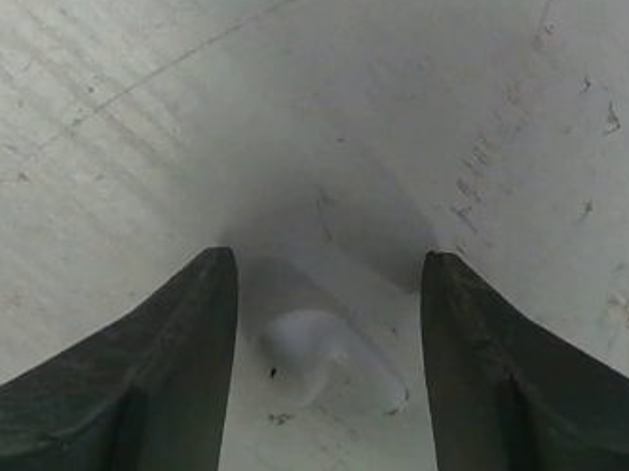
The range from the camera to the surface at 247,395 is 16.5 centimetres.
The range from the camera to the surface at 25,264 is 15.4 centimetres.
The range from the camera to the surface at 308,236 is 15.1 centimetres.
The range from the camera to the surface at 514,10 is 13.3 centimetres.
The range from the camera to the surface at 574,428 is 6.9 centimetres.
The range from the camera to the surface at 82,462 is 6.3 centimetres.
